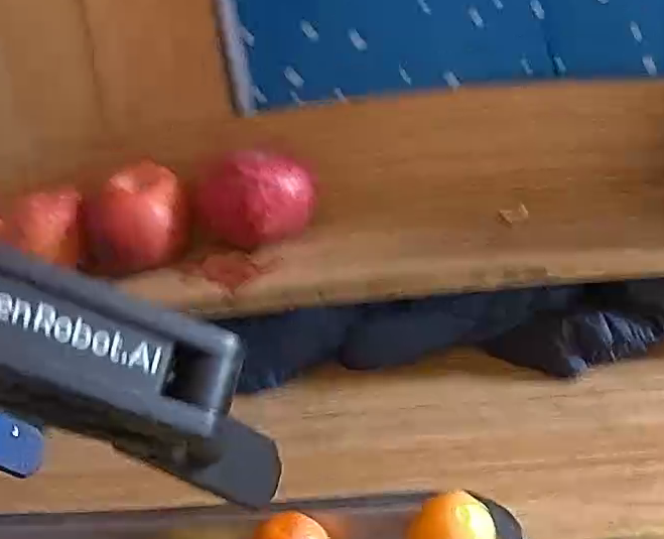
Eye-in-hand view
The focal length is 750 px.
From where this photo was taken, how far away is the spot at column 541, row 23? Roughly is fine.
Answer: 43 cm from the camera.
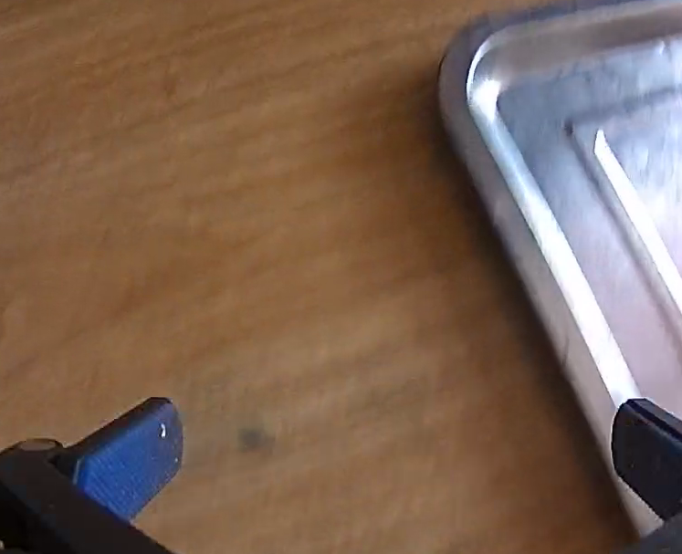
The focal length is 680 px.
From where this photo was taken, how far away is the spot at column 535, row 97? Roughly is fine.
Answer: 23 cm from the camera.
